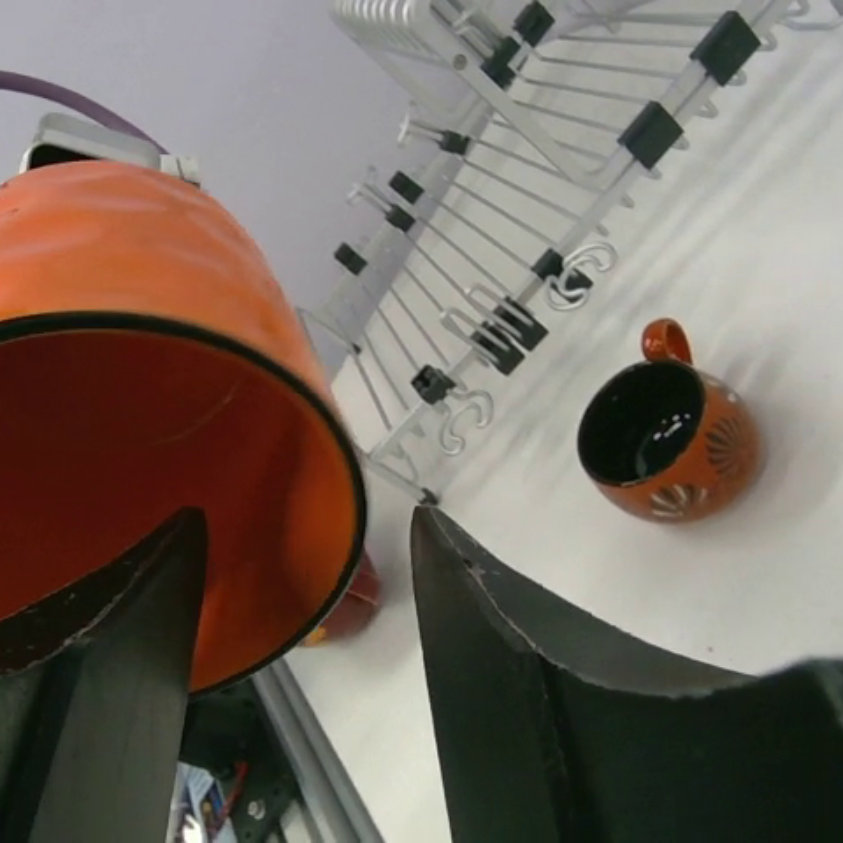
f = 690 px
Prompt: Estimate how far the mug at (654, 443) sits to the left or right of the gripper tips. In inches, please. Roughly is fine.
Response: 7 in to the right

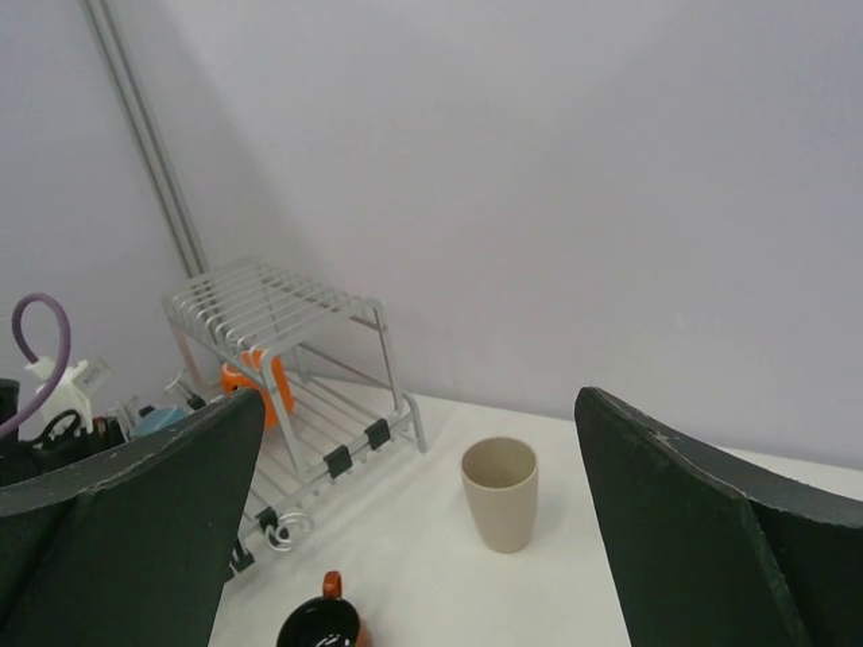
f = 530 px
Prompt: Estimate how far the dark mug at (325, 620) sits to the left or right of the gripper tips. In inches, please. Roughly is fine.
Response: 4 in to the left

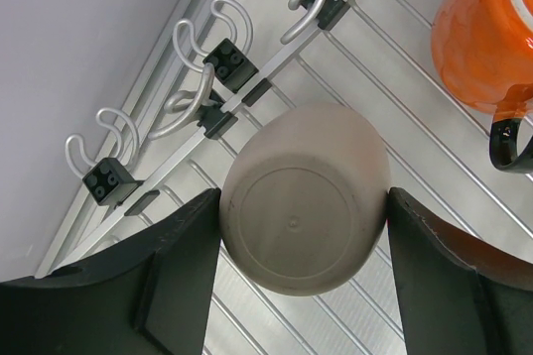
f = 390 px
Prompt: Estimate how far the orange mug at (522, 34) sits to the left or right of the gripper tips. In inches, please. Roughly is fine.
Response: 3 in to the right

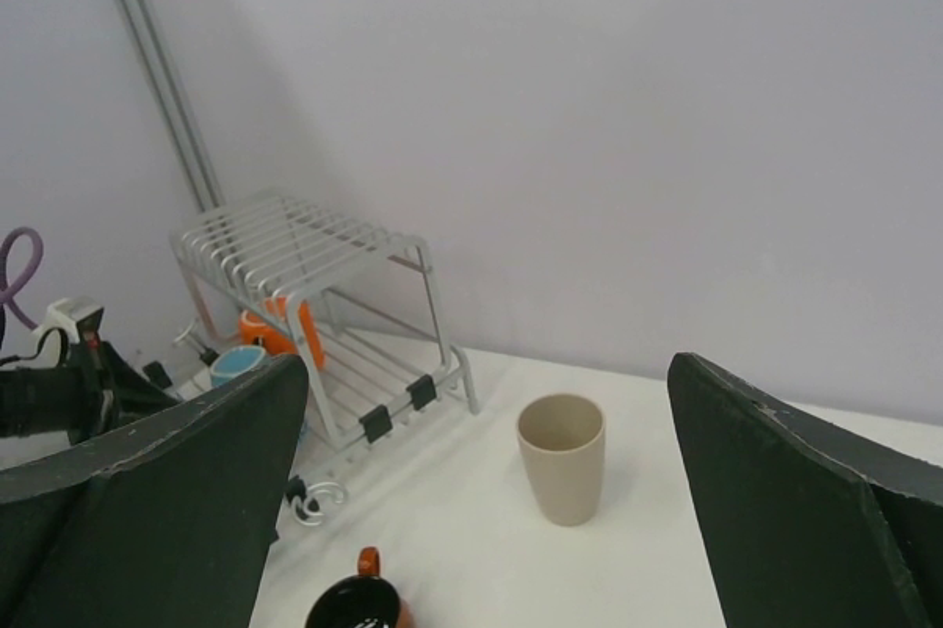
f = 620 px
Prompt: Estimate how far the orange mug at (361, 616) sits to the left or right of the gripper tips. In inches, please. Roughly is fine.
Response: 4 in to the left

